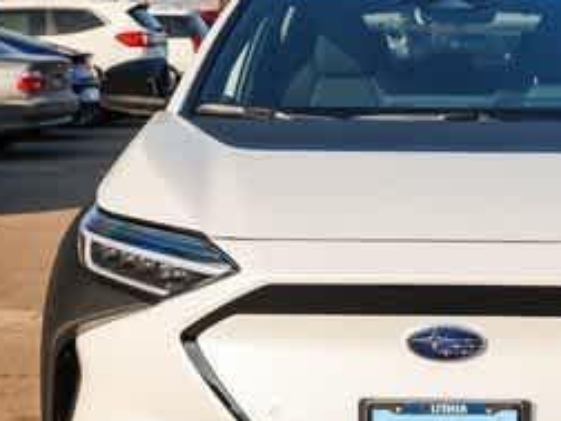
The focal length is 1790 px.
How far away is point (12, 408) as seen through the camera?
22.0ft

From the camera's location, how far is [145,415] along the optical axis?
3945mm

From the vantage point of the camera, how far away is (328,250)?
3.91 metres

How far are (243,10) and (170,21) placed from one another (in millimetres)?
22785

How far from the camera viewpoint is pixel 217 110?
5.16m

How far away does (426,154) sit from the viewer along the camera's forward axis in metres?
4.41

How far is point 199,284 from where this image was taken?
3.96 meters

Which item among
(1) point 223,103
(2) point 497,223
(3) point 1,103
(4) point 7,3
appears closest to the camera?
(2) point 497,223

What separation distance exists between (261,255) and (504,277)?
0.53m

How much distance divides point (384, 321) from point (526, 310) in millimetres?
305

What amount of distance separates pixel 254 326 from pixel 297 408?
20 centimetres

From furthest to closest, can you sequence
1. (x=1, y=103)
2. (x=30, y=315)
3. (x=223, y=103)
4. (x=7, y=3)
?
1. (x=7, y=3)
2. (x=1, y=103)
3. (x=30, y=315)
4. (x=223, y=103)

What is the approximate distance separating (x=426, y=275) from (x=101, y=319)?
0.75 m

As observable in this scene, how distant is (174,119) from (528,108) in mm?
1010

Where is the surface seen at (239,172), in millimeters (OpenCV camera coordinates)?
(-99, -91, 4343)

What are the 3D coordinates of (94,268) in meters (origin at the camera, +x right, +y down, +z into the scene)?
(-0.43, 0.13, 4.18)

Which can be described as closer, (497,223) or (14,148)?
(497,223)

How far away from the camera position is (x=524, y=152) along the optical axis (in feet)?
14.5

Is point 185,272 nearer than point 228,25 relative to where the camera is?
Yes

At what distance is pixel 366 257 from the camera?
388 centimetres

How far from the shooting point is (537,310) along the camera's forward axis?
3.80m

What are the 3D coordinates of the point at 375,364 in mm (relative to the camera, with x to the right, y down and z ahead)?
(200, 325, 3791)

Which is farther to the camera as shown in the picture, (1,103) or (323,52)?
(1,103)
